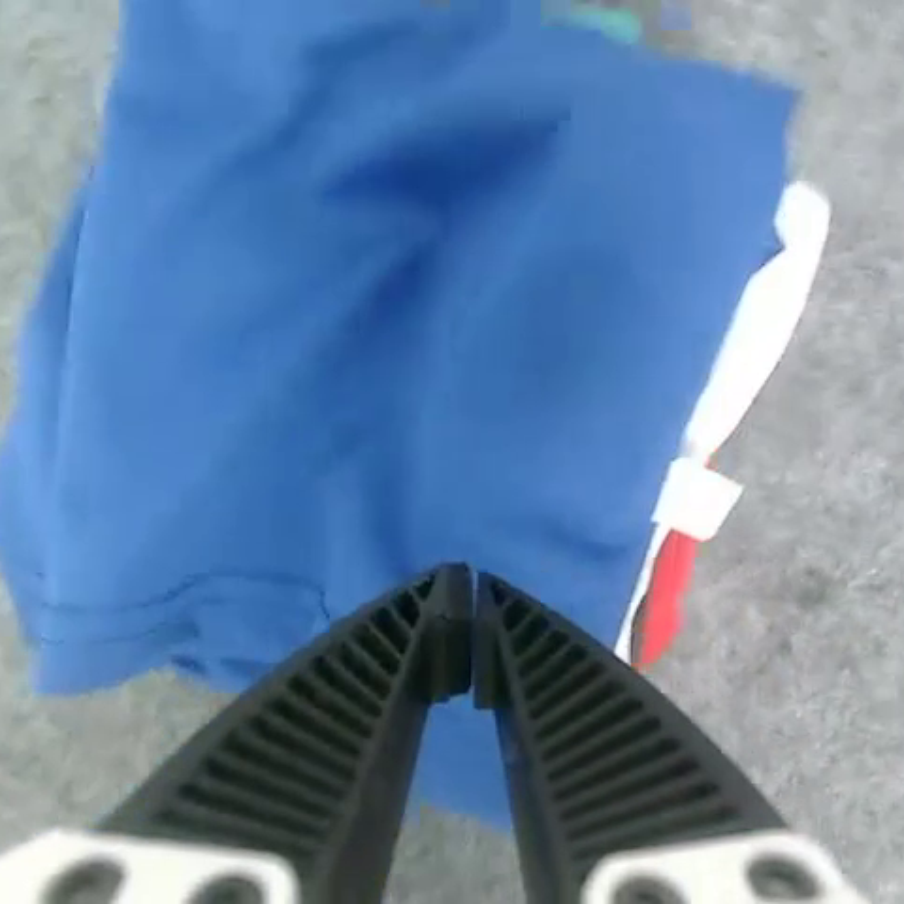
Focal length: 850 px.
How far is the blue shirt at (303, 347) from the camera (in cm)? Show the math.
True size ≈ 16.2 cm
Edge pixels: (19, 347), (773, 347)
Size in the image = 773 - 19 = 754 px
Distance from the camera = focal length · true size / size in the image = 850 · 16.2 / 754 = 18.3 cm
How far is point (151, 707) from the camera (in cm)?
25.6
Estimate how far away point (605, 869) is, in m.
0.076
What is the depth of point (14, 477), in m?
0.187
